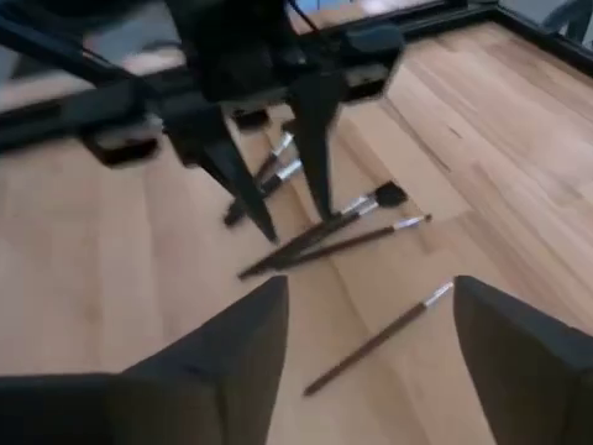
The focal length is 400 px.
What tool-frame translation puts the tip on the silver ferrule at (442, 292) in millimetres? Answer in a sentence.
That's 69 mm to the right, 99 mm down and 170 mm forward.
Distance between end-effector fingertips and the makeup brush at (387, 197) in millimetres? Tell me briefly.
Looks like 266 mm.
